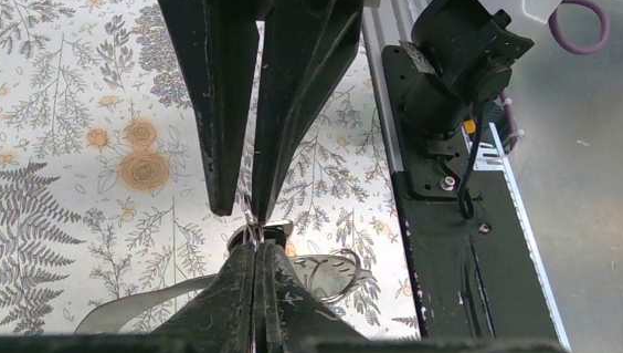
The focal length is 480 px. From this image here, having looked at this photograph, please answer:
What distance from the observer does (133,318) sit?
1.146 feet

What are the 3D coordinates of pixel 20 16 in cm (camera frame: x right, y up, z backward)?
(-30.9, 17.0, -48.1)

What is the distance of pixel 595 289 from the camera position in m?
0.46

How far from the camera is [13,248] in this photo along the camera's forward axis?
0.35 m

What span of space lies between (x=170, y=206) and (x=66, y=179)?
0.09 metres

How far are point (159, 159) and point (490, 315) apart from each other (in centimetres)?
32.3

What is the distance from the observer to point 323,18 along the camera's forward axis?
126mm

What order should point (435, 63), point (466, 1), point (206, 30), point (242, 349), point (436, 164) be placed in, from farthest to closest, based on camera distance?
point (436, 164), point (435, 63), point (466, 1), point (206, 30), point (242, 349)

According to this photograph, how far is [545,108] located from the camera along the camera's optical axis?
576mm

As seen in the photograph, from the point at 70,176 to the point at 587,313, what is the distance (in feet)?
1.56

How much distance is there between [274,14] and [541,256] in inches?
16.61

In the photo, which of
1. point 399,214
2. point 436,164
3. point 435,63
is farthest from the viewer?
point 436,164

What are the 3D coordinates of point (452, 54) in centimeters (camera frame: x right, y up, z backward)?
(11.5, 10.0, -40.8)

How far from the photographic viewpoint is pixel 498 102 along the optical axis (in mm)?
566

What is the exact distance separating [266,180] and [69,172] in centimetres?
31.8

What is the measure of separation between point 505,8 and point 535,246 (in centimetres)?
22.3

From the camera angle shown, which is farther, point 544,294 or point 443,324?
point 544,294

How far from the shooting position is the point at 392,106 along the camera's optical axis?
518 mm

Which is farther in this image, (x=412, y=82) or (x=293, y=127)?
(x=412, y=82)

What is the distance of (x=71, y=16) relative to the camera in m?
0.50

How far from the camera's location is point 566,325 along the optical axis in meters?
0.43

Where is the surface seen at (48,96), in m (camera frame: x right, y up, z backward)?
(-0.253, 0.077, -0.437)

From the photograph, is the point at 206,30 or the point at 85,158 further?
the point at 85,158
